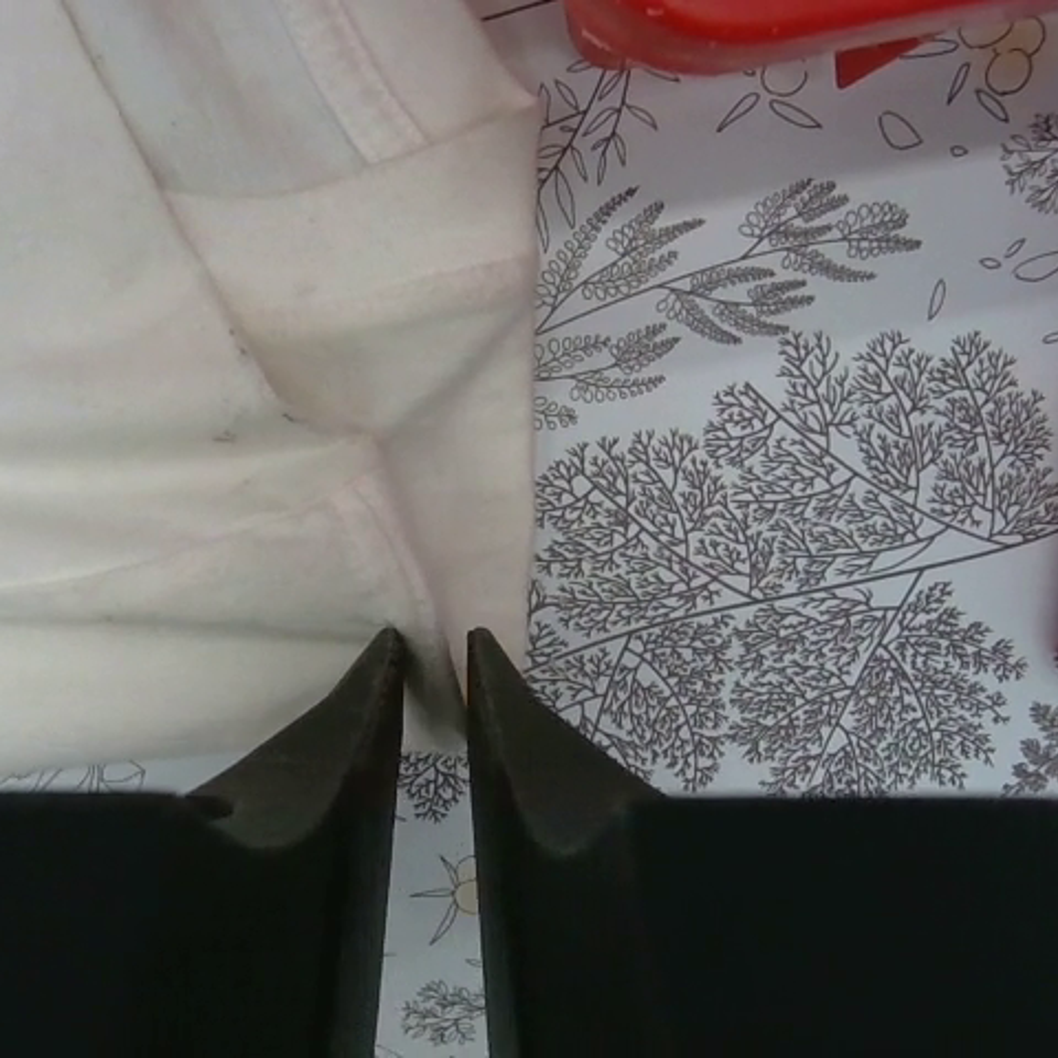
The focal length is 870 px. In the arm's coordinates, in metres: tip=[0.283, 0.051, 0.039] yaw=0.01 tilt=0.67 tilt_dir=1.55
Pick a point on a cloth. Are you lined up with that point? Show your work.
Cloth: at (135, 298)
Where the gripper would land if lowered vertically: (432, 617)
Gap right in the image ≈ -0.052 m
Gap up in the image ≈ 0.060 m
Image right, in the arm's axes = (cos(yaw), sin(yaw)) = (cos(0.01), sin(0.01)) = (1.000, 0.010)
Image up, in the arm's axes = (-sin(yaw), cos(yaw)) = (-0.010, 1.000)
Move = gap right * image right + gap up * image up = -0.052 * (1.000, 0.010) + 0.060 * (-0.010, 1.000) = (-0.053, 0.059) m
Target = tip + move = (0.283, 0.051) + (-0.053, 0.059) = (0.230, 0.110) m
Length of the move = sqrt((-0.053)^2 + 0.059^2) = 0.079 m
Lined up (within 0.02 m)? 0.079 >= 0.02, so no
